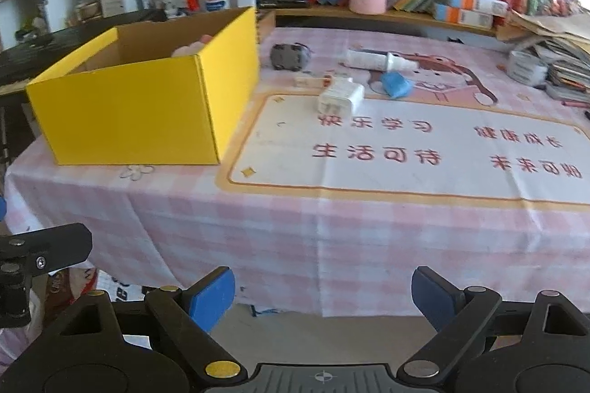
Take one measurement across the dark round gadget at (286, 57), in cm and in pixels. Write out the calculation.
Actual size: about 6.4 cm
Edge pixels: (269, 57), (310, 57)
Size in pixels = 310 - 269 = 41 px
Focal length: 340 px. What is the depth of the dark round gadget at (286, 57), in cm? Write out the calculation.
Depth = focal length * actual size / size in pixels = 340 * 6.4 / 41 = 53.1 cm
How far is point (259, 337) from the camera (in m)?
0.912
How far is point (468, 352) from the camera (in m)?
0.063
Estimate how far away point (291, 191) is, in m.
0.299
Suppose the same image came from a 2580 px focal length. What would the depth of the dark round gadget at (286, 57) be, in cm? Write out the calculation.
Depth = focal length * actual size / size in pixels = 2580 * 6.4 / 41 = 402.7 cm
